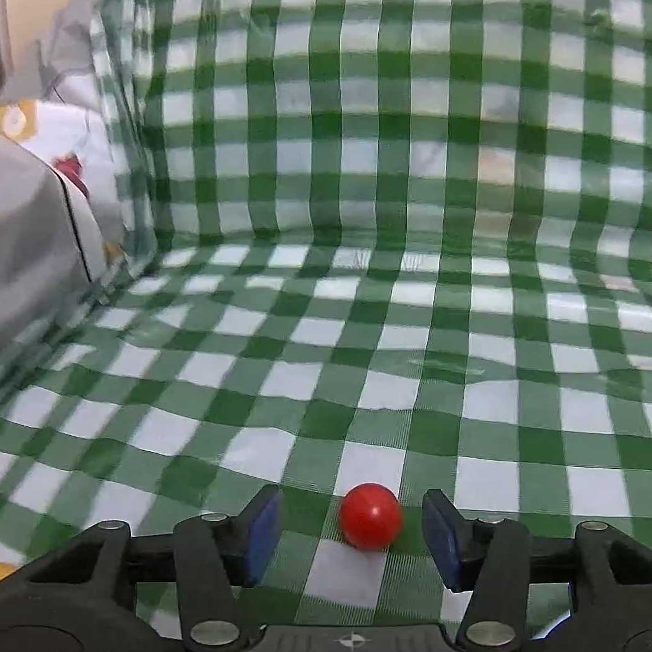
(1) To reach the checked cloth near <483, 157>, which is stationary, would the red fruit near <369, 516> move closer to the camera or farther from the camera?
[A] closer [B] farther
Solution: B
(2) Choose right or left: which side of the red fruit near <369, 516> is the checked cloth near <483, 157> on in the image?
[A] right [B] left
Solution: A
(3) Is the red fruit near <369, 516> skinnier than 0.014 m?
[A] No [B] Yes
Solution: A
